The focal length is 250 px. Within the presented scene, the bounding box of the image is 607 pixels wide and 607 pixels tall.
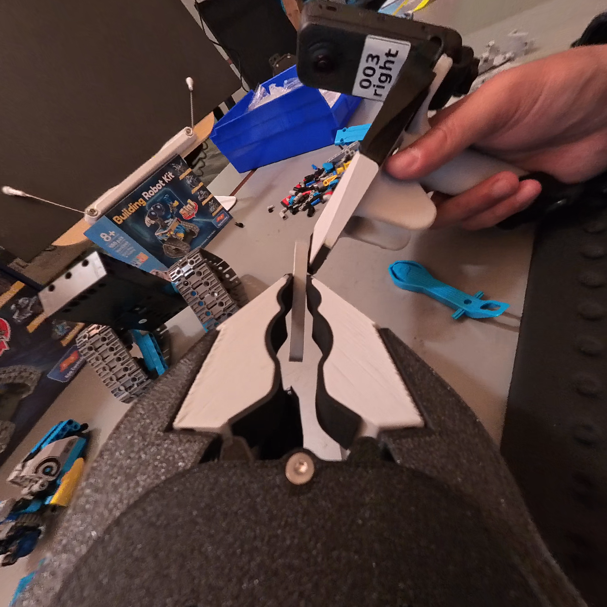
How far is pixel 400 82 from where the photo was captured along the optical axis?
0.130 metres

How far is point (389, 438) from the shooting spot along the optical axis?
6.1 cm

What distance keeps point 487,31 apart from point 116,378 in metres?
0.799

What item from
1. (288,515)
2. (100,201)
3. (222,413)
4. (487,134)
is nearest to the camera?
(288,515)

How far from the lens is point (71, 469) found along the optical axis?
253 millimetres

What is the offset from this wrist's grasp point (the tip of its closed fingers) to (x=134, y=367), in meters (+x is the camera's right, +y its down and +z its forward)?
(-0.165, 0.077, 0.097)

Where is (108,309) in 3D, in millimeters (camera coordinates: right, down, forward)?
(-167, 6, 218)

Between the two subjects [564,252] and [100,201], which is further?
[100,201]

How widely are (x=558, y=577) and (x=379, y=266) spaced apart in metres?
0.223

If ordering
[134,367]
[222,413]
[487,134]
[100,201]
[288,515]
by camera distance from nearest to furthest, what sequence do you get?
1. [288,515]
2. [222,413]
3. [487,134]
4. [134,367]
5. [100,201]

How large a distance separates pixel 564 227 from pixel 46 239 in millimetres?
555

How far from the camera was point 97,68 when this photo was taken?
0.357 meters

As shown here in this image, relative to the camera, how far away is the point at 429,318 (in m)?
0.194

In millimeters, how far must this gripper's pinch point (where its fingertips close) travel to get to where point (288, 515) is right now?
119

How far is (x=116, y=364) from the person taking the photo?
25.1cm

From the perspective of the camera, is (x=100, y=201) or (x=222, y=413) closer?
(x=222, y=413)

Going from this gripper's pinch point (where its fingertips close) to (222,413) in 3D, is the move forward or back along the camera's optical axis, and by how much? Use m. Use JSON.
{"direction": "back", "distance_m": 0.087}

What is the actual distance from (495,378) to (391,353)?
0.114 m

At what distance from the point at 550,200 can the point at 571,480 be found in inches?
6.46

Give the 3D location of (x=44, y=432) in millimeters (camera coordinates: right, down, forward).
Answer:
(-343, 170, 336)

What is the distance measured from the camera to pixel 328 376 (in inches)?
3.00

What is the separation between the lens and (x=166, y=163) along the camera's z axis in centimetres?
39.7

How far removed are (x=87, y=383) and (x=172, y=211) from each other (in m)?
0.283

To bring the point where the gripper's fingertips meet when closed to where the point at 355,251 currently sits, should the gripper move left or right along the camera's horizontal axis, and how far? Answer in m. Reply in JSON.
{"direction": "right", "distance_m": 0.056}

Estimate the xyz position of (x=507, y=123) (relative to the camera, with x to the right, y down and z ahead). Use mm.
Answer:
(112, -99, 140)

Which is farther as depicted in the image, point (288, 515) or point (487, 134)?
point (487, 134)

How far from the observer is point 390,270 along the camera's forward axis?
0.229 meters
